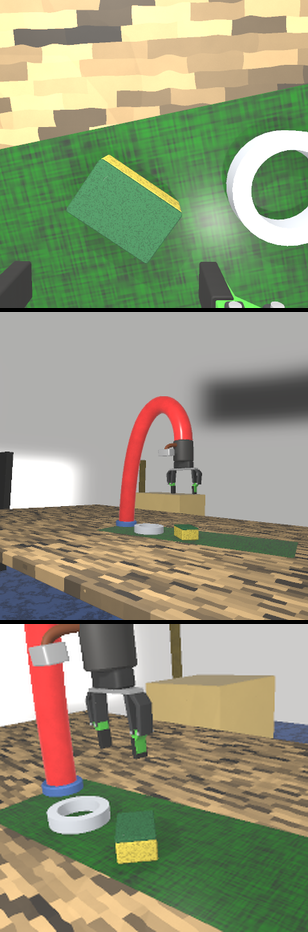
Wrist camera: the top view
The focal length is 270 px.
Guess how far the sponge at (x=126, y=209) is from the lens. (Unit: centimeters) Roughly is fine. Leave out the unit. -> 24
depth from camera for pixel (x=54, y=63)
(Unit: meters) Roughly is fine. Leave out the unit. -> 0.27
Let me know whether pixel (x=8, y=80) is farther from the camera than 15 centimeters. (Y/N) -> Y
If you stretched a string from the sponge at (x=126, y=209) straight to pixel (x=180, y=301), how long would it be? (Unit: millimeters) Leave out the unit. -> 134
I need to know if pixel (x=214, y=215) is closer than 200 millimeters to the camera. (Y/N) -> N
